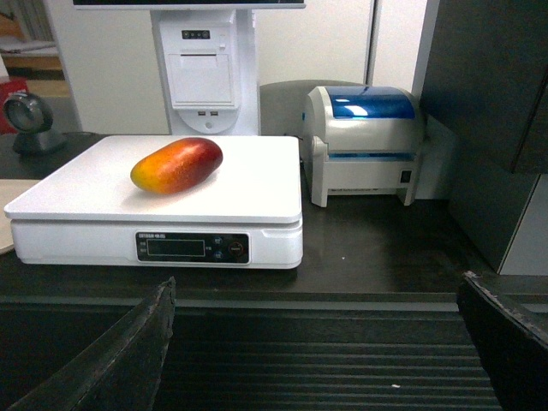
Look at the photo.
The mango at (181,164) would end up on which side, right or left, if the picture were turned through 360°?
=> left
A curtain drawn across the picture starting from the left side would cover which first, the blue lid at (353,102) or the mango at (181,164)?
=> the mango
Laying a cloth over one half of the frame, left or right, which half leaves the scale at (84,216) uncovered?
=> right
